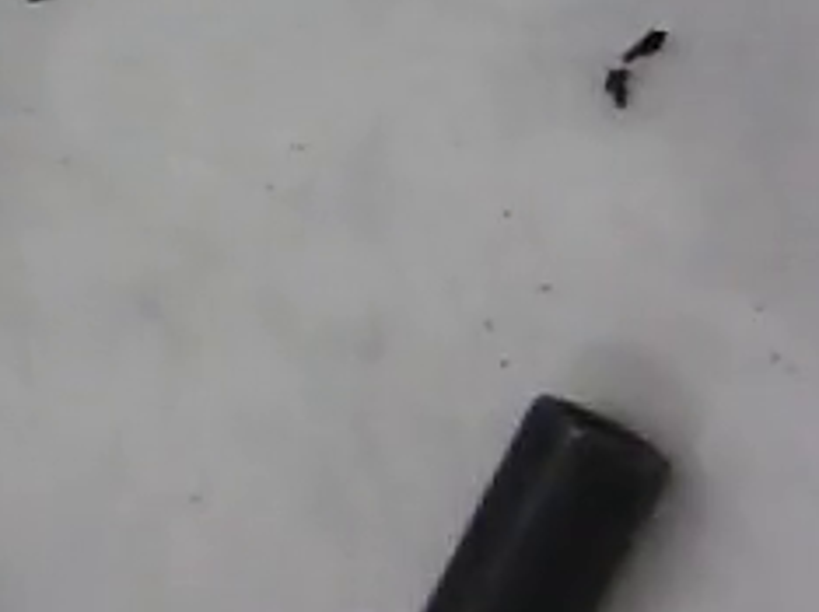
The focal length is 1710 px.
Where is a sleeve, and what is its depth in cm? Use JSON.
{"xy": [547, 554], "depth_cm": 19.5}
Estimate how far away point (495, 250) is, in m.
0.211
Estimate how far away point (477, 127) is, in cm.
21.3
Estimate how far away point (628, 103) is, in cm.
20.6
